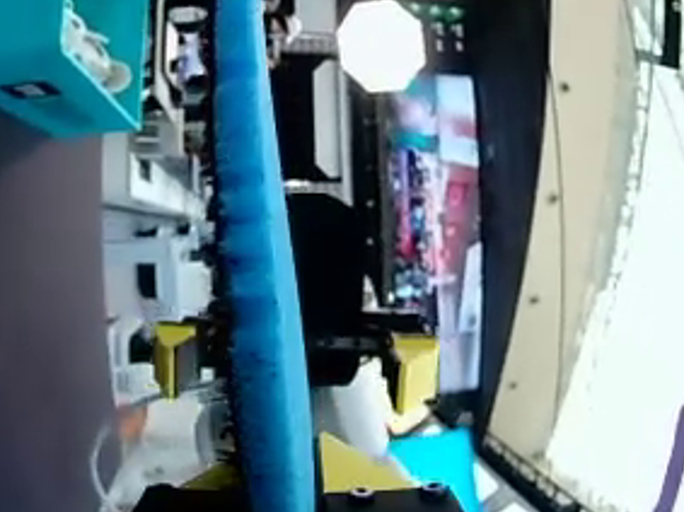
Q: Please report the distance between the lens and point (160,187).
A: It's about 325.5 cm away.
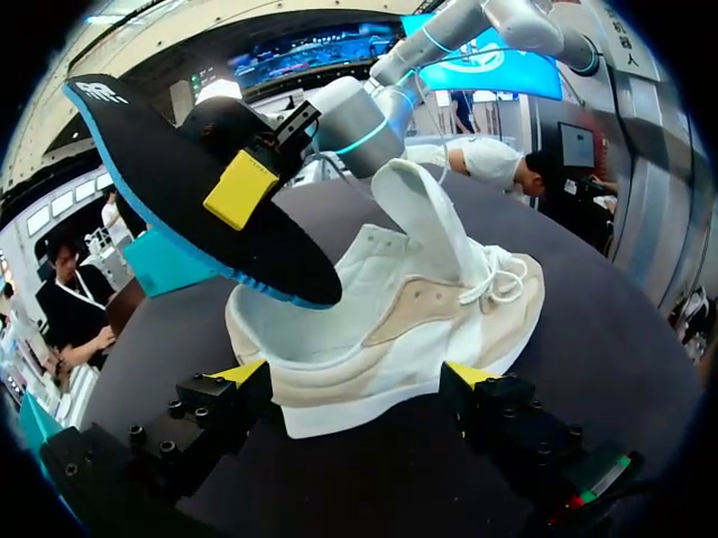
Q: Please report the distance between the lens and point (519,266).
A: It's about 15.2 cm away.
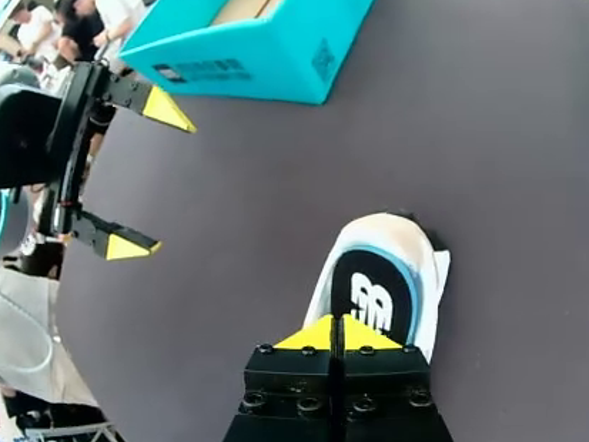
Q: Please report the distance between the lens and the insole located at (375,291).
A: It's about 17.6 cm away.
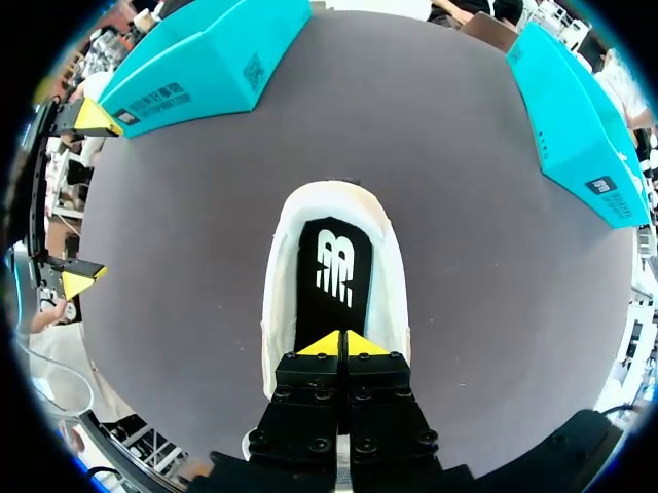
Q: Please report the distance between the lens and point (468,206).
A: It's about 20.4 cm away.
